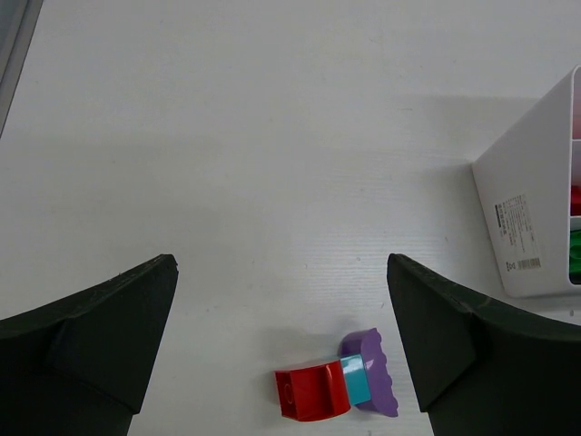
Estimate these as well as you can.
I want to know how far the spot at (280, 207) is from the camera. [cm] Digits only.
32.9
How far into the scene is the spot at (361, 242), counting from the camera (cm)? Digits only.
32.6
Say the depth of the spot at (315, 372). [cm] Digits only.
23.5
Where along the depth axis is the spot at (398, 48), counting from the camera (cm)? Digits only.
41.2
